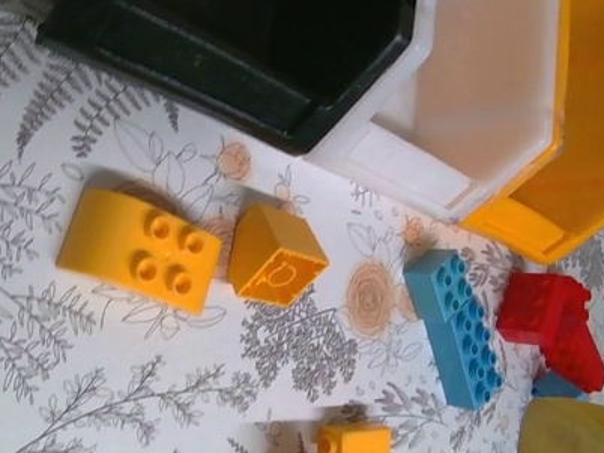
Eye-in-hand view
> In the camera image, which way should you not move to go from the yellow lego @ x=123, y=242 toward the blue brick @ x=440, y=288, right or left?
left
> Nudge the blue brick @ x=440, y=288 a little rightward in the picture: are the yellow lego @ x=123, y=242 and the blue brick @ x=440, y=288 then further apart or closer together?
further apart
